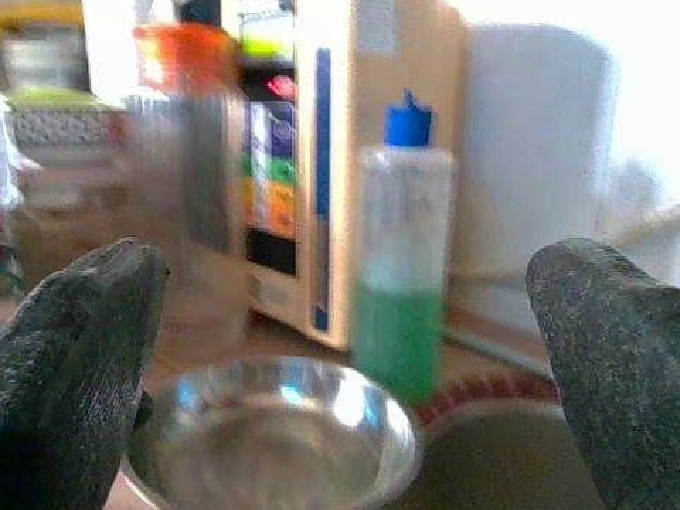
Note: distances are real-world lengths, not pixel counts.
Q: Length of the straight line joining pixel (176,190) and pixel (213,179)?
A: From pixel (176,190) to pixel (213,179) it is 29 millimeters.
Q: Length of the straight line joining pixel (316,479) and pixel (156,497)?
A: From pixel (316,479) to pixel (156,497) it is 89 millimeters.
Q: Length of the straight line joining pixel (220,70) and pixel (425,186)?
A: From pixel (220,70) to pixel (425,186) it is 179 millimeters.
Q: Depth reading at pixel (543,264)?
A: Pixel (543,264) is at a depth of 100 millimeters.
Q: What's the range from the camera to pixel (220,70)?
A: The distance between the lens and pixel (220,70) is 411 millimeters.
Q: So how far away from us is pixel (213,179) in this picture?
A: Pixel (213,179) lies at roughly 430 millimeters from the camera.
